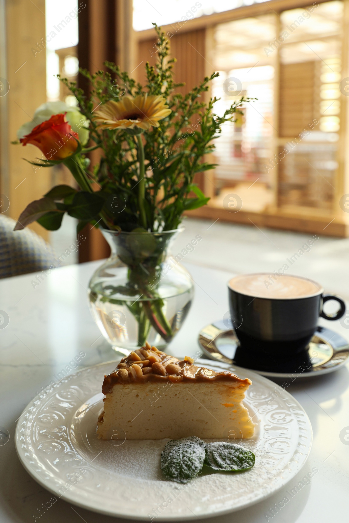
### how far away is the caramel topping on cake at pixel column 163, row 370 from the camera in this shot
55.5 cm.

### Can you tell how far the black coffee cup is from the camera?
65.6 cm.

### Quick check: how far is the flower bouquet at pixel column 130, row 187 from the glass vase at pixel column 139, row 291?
9.9 cm.

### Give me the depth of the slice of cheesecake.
55.7 cm.

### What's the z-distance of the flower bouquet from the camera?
67.1 cm.

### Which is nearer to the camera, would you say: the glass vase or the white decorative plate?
The white decorative plate.

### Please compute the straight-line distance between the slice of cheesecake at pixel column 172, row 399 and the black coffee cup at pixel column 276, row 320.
14.8 cm.

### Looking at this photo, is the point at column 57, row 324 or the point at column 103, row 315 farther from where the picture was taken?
The point at column 57, row 324.

